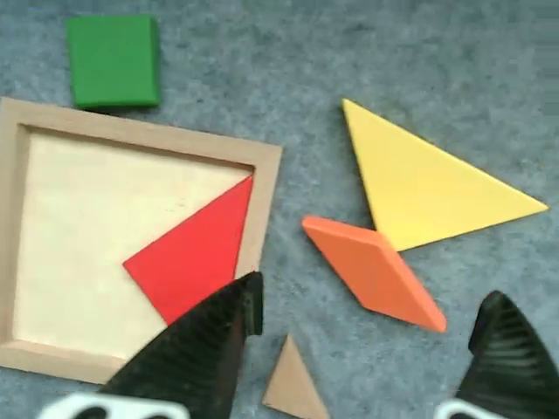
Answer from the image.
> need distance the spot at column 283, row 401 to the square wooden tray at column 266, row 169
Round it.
4 inches
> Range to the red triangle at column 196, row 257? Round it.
7 inches
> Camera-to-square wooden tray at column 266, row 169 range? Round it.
6 inches
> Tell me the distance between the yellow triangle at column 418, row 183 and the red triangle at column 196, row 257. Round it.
4 inches
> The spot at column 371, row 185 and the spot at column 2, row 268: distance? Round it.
7 inches
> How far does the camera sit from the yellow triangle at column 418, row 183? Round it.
6 inches
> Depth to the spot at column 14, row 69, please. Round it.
7 inches
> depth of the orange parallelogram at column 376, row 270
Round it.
6 inches
